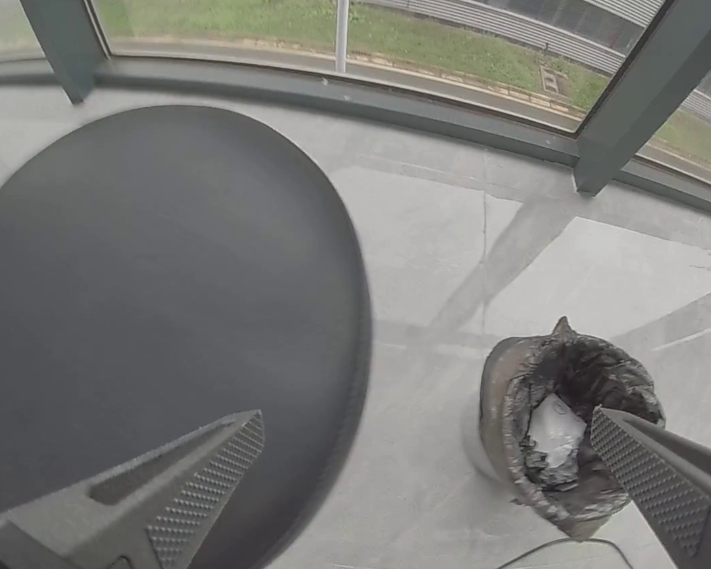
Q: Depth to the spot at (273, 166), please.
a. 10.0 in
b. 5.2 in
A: a
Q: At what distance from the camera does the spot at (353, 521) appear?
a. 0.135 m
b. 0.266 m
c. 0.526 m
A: c
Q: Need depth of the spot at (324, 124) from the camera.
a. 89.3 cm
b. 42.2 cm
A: a
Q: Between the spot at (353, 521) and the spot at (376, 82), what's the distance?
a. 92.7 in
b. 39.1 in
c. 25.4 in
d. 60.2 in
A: b
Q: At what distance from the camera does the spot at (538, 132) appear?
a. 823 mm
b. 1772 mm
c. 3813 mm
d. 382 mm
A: a
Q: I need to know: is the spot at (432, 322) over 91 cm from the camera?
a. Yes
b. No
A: b
